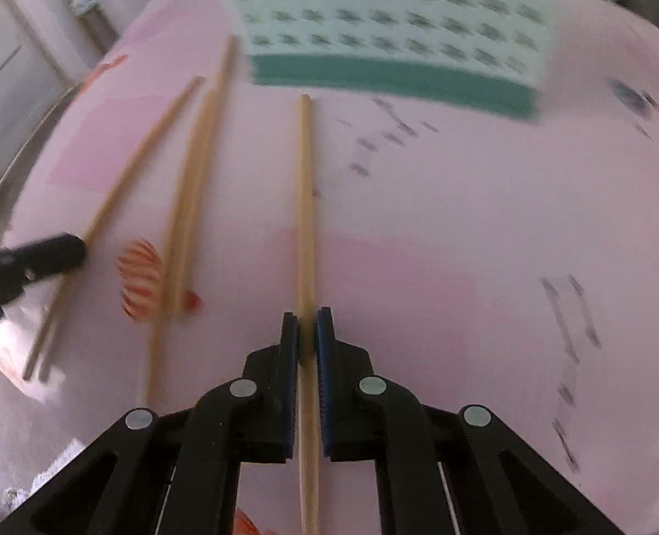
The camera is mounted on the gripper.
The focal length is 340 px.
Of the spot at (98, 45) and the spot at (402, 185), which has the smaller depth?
the spot at (402, 185)
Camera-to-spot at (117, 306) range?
roughly 14.6 centimeters
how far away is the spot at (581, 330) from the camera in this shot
roughly 11.5 centimeters
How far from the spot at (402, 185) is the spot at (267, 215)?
roughly 6.5 centimeters
